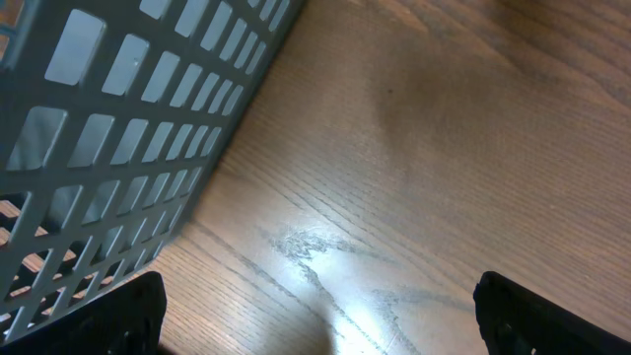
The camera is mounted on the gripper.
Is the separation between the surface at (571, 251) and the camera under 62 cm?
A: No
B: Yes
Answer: B
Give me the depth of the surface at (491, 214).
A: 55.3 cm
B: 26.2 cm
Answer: B
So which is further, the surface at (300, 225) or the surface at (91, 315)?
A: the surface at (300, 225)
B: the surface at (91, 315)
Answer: A
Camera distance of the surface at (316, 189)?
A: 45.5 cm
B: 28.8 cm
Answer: B
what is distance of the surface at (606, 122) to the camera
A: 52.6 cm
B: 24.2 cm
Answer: B
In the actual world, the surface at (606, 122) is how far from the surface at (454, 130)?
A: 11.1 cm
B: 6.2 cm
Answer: A
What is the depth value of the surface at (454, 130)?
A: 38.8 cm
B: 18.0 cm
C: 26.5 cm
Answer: C
